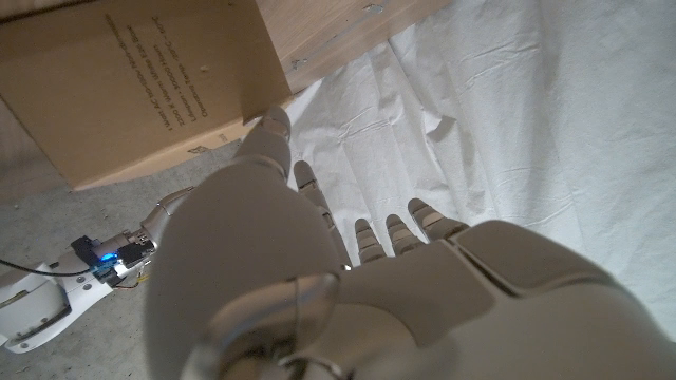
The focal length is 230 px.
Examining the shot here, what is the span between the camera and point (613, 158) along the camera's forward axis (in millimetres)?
498

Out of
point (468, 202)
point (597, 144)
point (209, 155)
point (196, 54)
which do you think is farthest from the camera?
point (209, 155)

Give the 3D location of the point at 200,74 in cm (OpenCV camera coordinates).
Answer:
(-9.7, -8.2, 16.4)

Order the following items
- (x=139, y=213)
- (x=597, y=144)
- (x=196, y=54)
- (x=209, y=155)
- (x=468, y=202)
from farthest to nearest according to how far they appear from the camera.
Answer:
(x=209, y=155), (x=139, y=213), (x=468, y=202), (x=597, y=144), (x=196, y=54)

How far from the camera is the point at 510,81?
21.69 inches

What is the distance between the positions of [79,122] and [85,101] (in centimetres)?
1.2

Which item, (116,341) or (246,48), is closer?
(246,48)

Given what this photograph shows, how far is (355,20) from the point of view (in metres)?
0.387

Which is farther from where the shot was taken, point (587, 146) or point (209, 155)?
point (209, 155)

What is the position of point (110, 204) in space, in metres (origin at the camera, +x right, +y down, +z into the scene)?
(-0.799, 0.007, 0.816)

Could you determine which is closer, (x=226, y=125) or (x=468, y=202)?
(x=226, y=125)

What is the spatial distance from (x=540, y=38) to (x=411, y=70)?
0.275m

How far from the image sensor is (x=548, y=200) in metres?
0.570

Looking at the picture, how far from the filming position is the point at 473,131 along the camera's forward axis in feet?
2.020

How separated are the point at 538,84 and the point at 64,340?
55.72 inches

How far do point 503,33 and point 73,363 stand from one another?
1424mm

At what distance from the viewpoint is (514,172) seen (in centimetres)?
59.6

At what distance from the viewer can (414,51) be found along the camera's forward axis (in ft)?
2.076

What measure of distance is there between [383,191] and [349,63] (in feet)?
1.310

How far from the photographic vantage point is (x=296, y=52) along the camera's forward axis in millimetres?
417

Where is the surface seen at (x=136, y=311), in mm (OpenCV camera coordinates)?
(-685, 342, 791)

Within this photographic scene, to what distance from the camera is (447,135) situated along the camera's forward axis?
2.097 ft

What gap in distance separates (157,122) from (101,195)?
94.9cm
